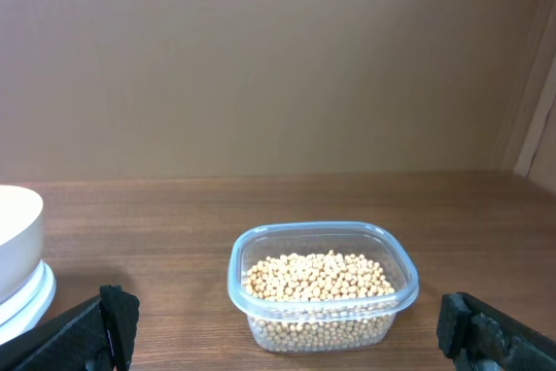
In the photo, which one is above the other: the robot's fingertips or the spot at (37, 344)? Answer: the robot's fingertips
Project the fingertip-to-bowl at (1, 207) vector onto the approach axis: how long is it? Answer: approximately 9.3 inches
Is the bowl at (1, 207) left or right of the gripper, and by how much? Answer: left: 12.1 inches
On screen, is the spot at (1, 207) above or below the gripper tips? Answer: above
